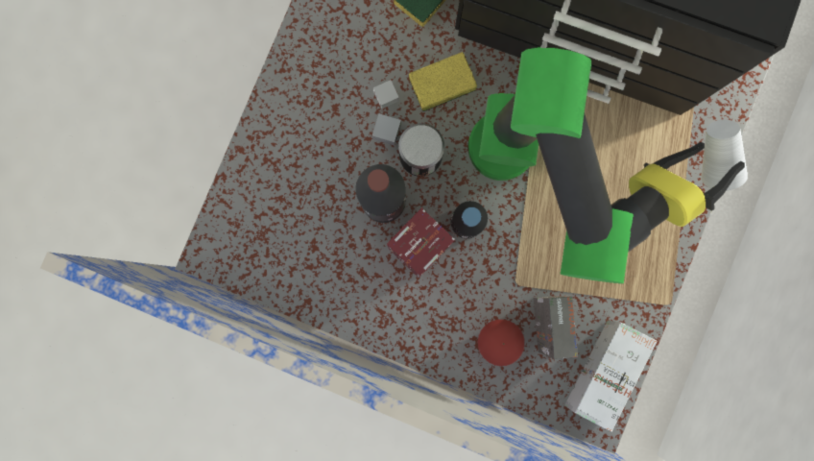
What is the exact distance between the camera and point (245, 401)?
2471mm

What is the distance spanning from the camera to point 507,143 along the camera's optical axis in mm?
1426

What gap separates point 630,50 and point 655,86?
152mm

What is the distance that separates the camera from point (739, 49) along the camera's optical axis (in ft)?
4.119

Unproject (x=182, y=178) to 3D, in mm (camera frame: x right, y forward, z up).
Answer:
(-583, 2509, 136)

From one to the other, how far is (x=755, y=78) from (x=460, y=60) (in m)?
0.513

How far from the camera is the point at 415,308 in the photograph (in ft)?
5.381

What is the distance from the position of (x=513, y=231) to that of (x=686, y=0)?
0.542 m

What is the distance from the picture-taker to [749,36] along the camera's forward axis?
1.253m

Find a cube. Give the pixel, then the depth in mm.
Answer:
[386,94], 1631 mm

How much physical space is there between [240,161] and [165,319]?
2.011ft

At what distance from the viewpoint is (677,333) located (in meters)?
2.480

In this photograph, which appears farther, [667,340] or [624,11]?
[667,340]

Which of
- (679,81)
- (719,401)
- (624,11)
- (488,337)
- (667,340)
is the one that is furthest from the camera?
(667,340)

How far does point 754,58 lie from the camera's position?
4.157 ft

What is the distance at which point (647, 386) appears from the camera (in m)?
2.472

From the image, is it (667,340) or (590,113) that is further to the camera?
(667,340)

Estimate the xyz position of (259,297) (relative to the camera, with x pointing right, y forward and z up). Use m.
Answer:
(-0.251, 1.642, -0.114)
